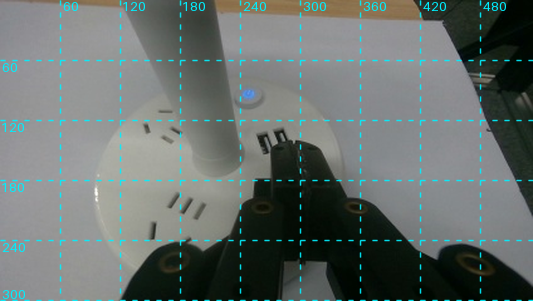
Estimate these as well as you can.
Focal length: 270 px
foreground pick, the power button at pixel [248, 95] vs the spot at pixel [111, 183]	The spot at pixel [111, 183]
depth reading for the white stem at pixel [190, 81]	8.2 cm
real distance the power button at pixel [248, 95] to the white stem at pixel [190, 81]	7.0 cm
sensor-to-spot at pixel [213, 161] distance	11.9 cm
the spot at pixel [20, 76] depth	21.2 cm
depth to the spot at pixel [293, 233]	7.8 cm
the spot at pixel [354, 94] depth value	19.4 cm
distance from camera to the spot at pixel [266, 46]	22.8 cm
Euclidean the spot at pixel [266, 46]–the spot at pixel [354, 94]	8.6 cm
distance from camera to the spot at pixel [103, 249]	13.5 cm
